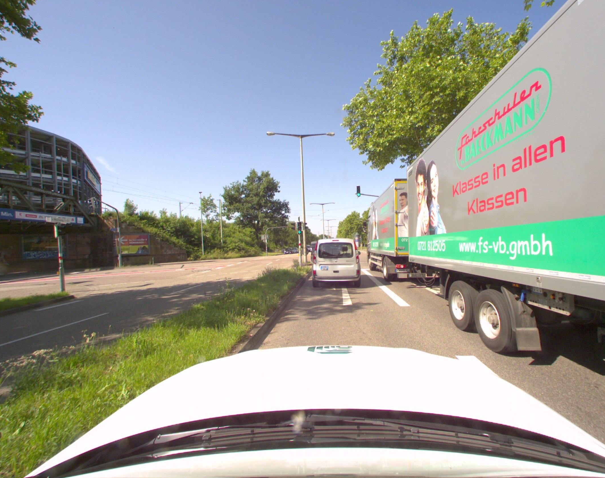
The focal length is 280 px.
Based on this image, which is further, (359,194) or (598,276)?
(359,194)

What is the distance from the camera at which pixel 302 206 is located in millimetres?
21629

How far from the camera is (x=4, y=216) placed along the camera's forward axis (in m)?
27.7

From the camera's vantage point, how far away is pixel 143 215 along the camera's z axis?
4292 cm

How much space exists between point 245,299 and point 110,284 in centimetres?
1428

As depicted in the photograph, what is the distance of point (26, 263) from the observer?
33.9 meters

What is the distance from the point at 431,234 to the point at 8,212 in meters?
37.3

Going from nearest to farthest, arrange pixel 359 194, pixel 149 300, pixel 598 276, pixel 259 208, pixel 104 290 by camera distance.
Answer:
pixel 598 276
pixel 149 300
pixel 104 290
pixel 359 194
pixel 259 208

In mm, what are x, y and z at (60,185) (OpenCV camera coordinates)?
(-56244, -12448, 70077)

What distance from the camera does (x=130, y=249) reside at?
38.2 metres

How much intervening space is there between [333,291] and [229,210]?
64865 millimetres

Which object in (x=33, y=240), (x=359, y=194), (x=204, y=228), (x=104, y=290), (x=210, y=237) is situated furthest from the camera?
(x=204, y=228)

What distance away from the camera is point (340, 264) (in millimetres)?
9286

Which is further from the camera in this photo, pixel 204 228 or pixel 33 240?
pixel 204 228

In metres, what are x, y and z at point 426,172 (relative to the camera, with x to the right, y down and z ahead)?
(2.81, -1.47, 5.96)

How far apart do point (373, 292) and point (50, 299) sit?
458 inches

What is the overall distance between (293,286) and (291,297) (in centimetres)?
104

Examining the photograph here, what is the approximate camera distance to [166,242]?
4048 cm

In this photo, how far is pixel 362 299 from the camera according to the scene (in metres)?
7.37

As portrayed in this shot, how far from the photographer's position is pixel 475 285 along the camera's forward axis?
493cm

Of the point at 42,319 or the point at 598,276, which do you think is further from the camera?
the point at 42,319

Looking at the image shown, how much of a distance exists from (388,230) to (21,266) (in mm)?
42204

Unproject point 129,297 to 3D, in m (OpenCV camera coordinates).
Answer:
(-6.27, 2.14, 10.71)
